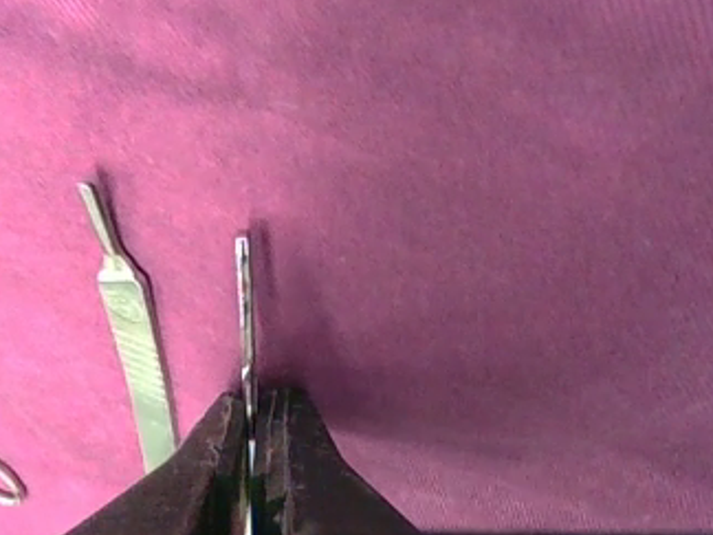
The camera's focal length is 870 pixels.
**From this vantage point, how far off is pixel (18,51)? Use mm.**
Around 109 mm.

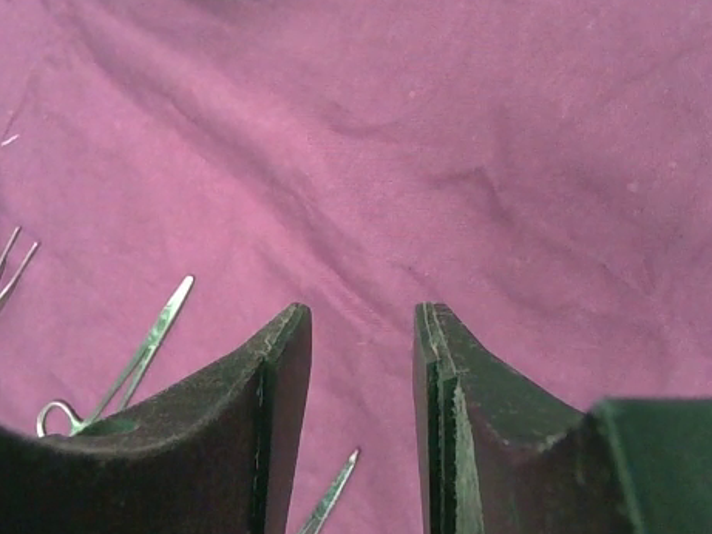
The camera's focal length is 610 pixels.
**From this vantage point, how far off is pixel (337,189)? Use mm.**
Around 267 mm.

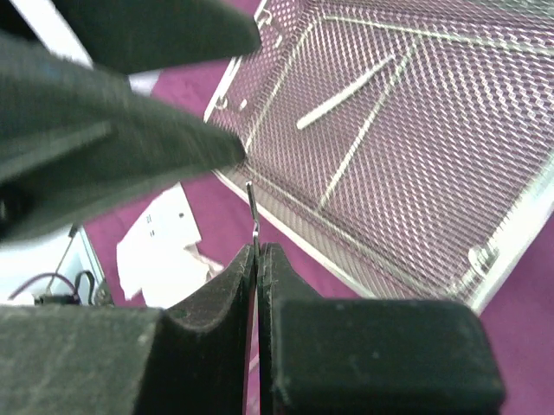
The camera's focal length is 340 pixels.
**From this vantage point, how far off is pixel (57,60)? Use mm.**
Around 77 mm.

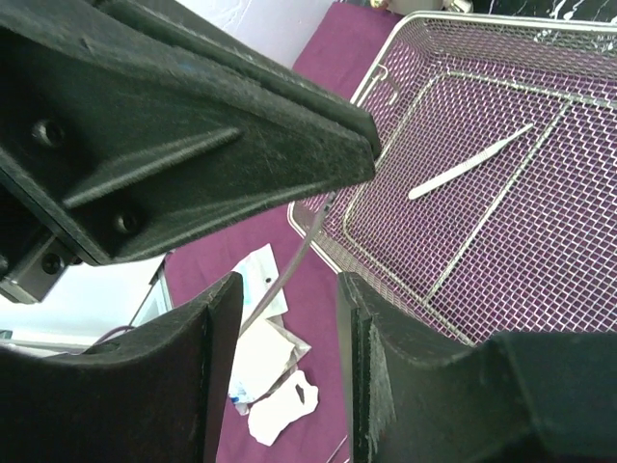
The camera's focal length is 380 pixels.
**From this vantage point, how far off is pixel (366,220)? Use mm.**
Around 427 mm.

